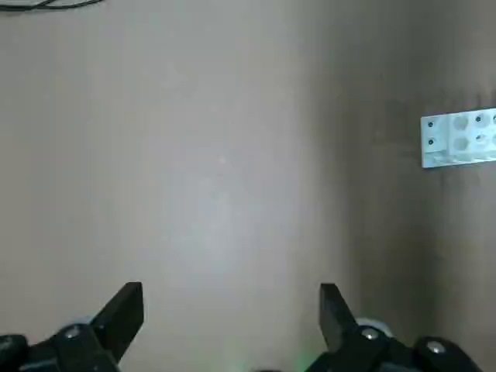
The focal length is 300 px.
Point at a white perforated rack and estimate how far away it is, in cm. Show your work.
Position in the image: (457, 139)
Endpoints: (456, 113), (462, 164)
Size in the image = sqrt((462 - 456)^2 + (164 - 113)^2) = 51 px
Real size ≈ 10.0 cm
Distance = focal length * real size / size in the image = 300 * 10.0 / 51 = 58.8 cm
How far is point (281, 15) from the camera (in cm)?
56.7
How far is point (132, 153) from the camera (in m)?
0.633
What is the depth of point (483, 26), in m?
0.549
